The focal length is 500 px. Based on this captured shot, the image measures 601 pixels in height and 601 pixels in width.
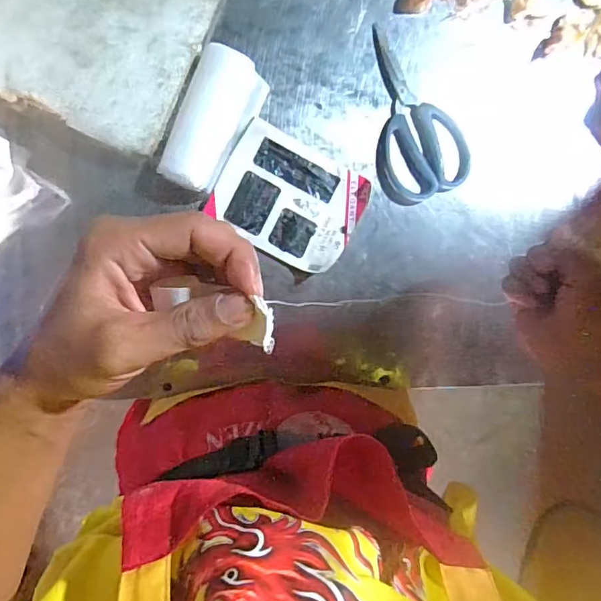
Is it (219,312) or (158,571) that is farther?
(158,571)

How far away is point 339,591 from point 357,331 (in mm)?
376

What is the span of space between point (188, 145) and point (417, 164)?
247mm

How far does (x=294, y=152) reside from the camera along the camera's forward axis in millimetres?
525

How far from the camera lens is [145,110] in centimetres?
50.0

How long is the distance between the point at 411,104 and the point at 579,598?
498mm

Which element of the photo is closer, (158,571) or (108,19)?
(158,571)

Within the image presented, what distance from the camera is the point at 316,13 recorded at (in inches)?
20.40

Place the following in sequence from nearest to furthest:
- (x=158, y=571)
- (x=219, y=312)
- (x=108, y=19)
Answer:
(x=219, y=312) → (x=158, y=571) → (x=108, y=19)

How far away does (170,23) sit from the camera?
49.6 centimetres

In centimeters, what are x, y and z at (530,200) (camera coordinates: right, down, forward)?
(26.5, -11.5, 56.8)

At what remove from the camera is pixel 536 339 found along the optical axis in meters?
0.436

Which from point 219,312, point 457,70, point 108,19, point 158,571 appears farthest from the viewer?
point 457,70

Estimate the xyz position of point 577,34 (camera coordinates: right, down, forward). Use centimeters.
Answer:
(30.4, -29.2, 54.4)

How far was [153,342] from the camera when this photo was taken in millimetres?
220

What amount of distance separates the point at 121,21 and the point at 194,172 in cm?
16.1

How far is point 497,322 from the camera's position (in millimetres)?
568

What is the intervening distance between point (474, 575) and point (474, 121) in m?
0.485

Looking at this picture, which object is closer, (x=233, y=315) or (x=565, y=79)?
(x=233, y=315)

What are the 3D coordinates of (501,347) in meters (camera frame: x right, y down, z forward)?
(0.232, 0.055, 0.572)

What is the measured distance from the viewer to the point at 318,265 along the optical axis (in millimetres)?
541

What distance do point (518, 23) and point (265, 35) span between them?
0.276 m

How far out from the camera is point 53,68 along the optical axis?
49.3 centimetres
